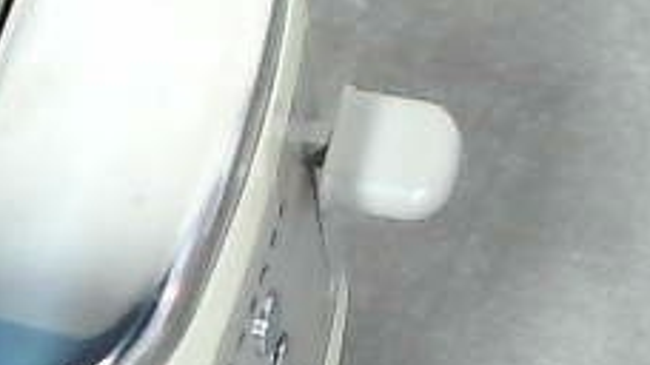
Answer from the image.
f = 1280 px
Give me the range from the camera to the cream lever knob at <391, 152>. 27.2 centimeters
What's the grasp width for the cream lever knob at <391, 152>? 2.8 centimeters
